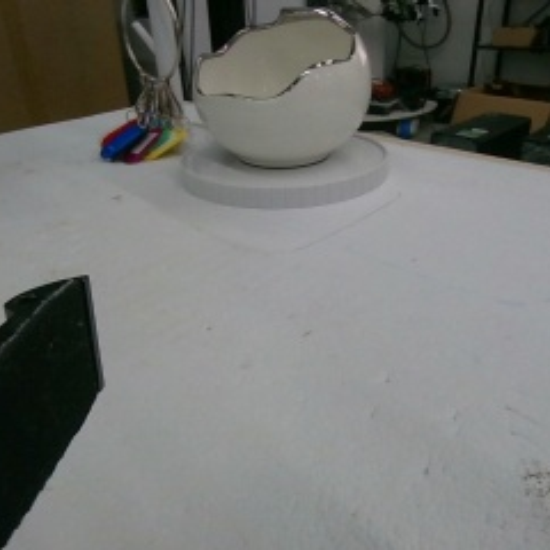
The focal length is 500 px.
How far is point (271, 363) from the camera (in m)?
0.202
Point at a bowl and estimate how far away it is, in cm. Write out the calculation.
Position in the image: (303, 85)
Edge pixels: (208, 132), (366, 53)
Apparent size = √((366 − 208)² + (132 − 53)²) = 177 px
Physical size ≈ 12.4 cm
Distance from the camera = focal length × physical size / apparent size = 500 × 12.4 / 177 = 35.0 cm
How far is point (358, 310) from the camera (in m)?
0.231
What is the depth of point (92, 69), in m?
1.841
